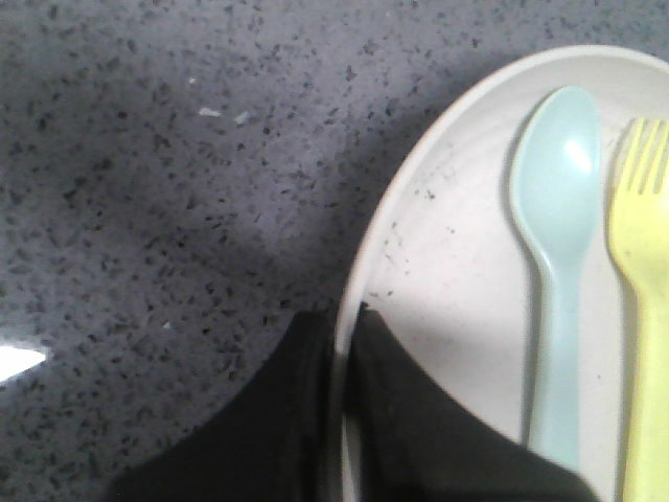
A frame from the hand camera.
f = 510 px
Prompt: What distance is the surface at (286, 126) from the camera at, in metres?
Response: 0.136 metres

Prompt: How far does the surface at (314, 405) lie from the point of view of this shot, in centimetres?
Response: 8.3 centimetres

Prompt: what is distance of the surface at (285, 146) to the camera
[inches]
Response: 5.3 inches

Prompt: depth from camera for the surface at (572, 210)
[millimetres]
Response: 165 millimetres

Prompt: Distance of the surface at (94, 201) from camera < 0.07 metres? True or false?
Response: false

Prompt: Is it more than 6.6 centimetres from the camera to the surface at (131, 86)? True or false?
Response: true

